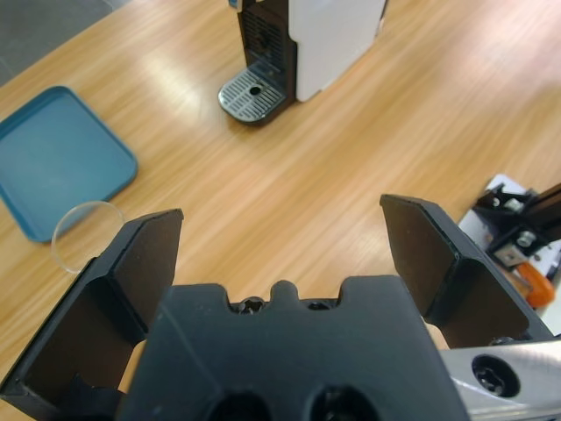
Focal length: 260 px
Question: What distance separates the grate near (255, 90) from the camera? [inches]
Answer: about 14.6 inches

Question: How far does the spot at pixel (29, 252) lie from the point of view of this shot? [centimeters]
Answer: about 32.6 centimeters

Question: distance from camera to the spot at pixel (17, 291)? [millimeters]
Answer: about 310 millimeters

